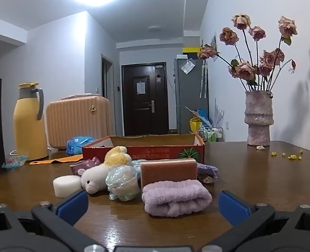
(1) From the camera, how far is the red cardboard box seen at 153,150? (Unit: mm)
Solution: 505 millimetres
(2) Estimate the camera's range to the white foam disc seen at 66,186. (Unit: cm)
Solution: 35.4 centimetres
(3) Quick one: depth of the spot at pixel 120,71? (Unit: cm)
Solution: 514.3 centimetres
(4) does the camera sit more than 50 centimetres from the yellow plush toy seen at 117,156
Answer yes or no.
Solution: no
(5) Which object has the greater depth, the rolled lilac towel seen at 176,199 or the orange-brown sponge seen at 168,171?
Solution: the orange-brown sponge
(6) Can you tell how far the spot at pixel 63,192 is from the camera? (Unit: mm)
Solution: 351 millimetres
